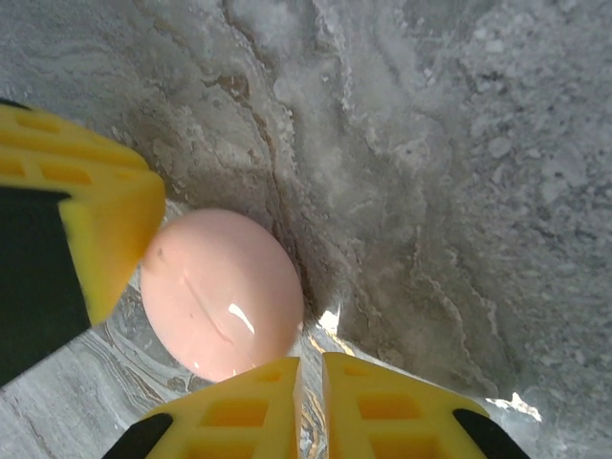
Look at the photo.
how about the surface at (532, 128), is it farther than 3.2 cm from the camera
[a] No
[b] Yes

[b]

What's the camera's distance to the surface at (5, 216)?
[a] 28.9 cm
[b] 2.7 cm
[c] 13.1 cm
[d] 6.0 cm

[d]

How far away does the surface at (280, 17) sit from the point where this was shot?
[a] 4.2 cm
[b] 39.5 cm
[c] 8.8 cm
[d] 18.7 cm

[c]

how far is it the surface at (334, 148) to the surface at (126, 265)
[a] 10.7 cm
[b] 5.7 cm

[b]

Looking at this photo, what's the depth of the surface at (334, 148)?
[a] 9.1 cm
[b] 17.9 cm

[a]

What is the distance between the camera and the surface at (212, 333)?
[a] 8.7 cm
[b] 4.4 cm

[a]

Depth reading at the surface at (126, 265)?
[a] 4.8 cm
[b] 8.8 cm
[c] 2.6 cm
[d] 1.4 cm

[b]

